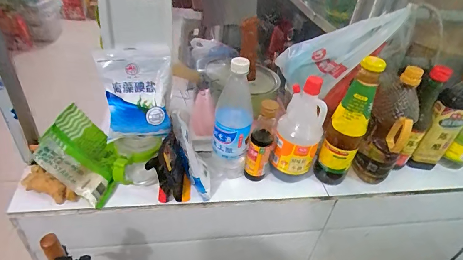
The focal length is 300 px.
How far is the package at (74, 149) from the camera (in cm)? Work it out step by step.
Edge pixels: (44, 132), (114, 187)
Actual span ~ 16.0 cm
Apparent span = sqrt((114 - 44)**2 + (187 - 132)**2) = 89 px
Distance from the camera = focal length * actual span / apparent span = 300 * 16.0 / 89 = 53.9 cm
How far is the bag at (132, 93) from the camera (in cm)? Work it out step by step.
Edge pixels: (131, 47), (131, 135)
Actual span ~ 14.8 cm
Apparent span = 135 - 47 = 88 px
Distance from the camera = focal length * actual span / apparent span = 300 * 14.8 / 88 = 50.5 cm
